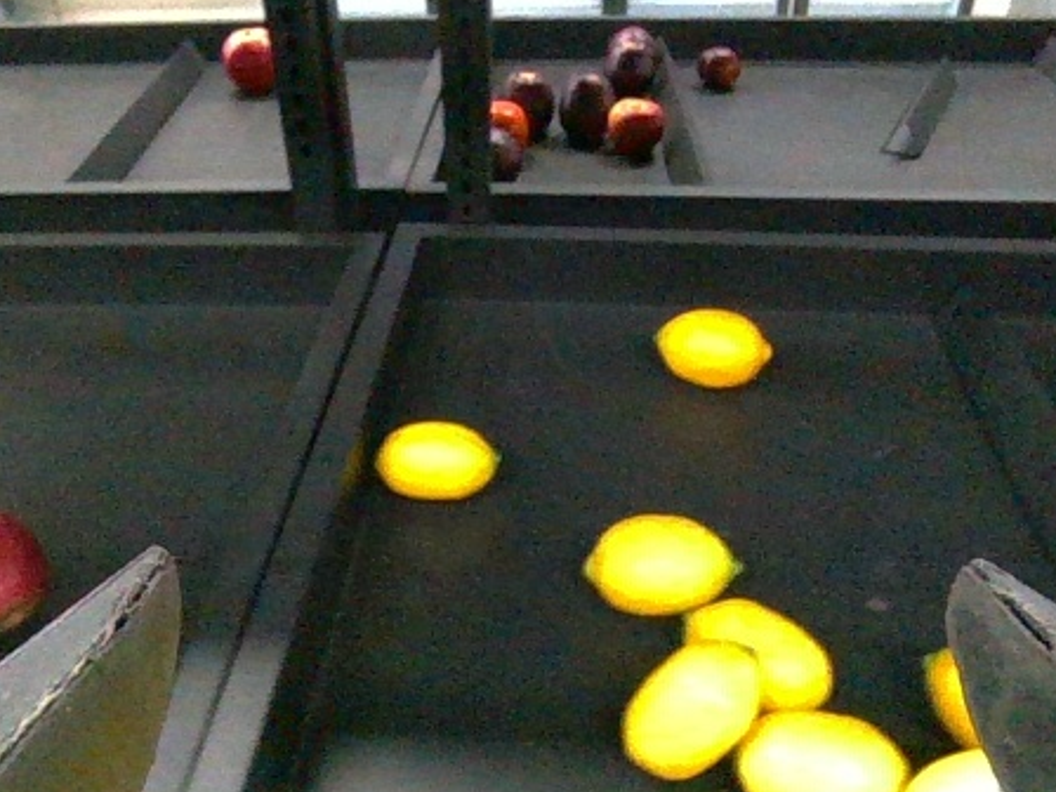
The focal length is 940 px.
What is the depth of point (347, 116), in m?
0.915
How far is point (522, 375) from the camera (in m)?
0.848
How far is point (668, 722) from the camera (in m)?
0.492
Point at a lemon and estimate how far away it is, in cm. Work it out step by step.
Pixel: (661, 564)
Opposite edges: (585, 564), (738, 564)
Apparent size = 738 - 585 = 153 px
True size ≈ 9.8 cm
Distance = focal length · true size / apparent size = 940 · 9.8 / 153 = 60.2 cm
